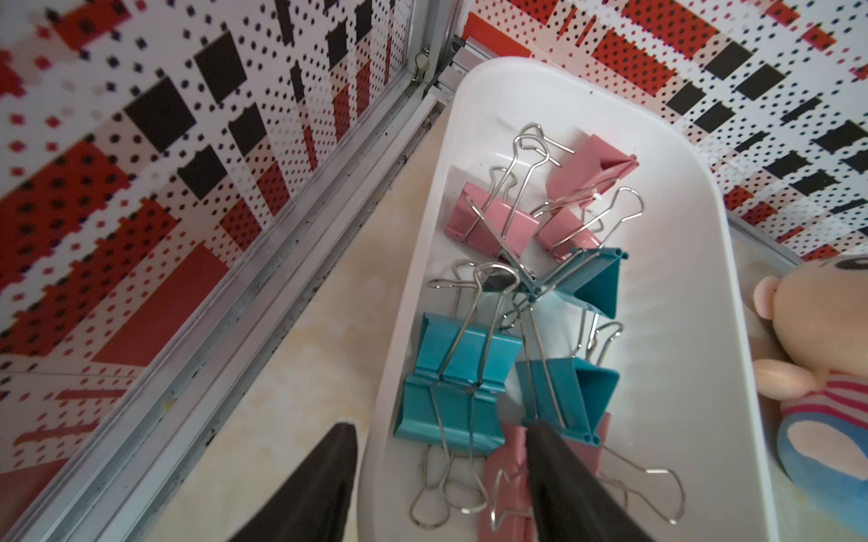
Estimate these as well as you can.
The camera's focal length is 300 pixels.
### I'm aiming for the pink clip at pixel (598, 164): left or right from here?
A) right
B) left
A

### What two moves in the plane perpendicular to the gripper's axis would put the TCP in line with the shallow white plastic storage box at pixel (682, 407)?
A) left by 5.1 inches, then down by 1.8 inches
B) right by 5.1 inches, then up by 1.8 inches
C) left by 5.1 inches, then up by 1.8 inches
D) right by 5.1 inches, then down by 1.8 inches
D

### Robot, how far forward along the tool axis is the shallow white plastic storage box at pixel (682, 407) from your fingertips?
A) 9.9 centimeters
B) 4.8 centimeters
B

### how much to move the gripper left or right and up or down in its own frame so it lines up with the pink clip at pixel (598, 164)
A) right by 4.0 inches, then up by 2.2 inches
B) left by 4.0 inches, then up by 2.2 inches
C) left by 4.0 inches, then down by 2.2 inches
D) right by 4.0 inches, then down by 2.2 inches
A

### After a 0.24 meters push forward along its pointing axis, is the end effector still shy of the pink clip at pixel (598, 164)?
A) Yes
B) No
B

